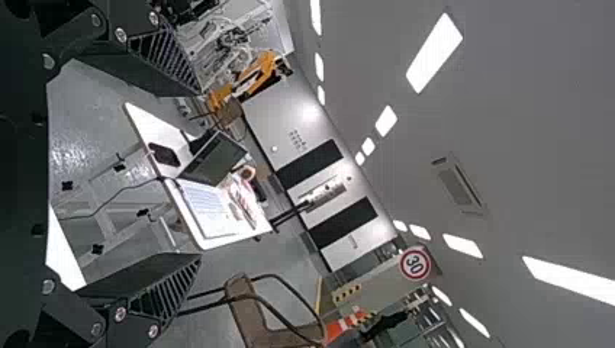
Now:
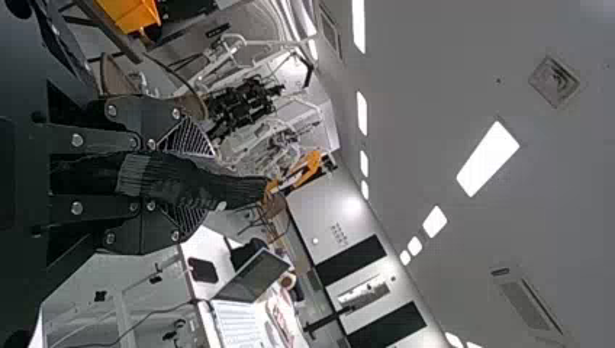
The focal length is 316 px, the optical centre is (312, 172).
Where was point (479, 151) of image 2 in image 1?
[427, 46]
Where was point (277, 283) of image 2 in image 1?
[237, 175]
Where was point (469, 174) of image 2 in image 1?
[417, 70]
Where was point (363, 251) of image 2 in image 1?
[321, 155]
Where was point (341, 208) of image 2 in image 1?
[298, 114]
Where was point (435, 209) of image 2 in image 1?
[386, 109]
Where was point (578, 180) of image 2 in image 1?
[507, 70]
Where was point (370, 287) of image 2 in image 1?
[328, 188]
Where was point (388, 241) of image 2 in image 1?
[343, 144]
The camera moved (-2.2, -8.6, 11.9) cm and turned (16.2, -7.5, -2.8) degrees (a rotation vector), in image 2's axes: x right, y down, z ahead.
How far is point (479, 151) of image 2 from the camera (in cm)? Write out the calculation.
Same point in image 1: (427, 46)
Lens distortion: small
Without the rotation = (427, 46) rotated by (-16.2, 7.5, 2.8) degrees = (471, 144)
Disparity in x = 471 - 479 = -8 px, too small to triangulate
Estimated depth ≈ 285.3 cm
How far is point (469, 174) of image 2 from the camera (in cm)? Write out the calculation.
Same point in image 1: (417, 70)
Lens distortion: small
Without the rotation = (417, 70) rotated by (-16.2, 7.5, 2.8) degrees = (462, 166)
Disparity in y = 166 - 174 = -8 px, too small to triangulate
Estimated depth ≈ 321.1 cm
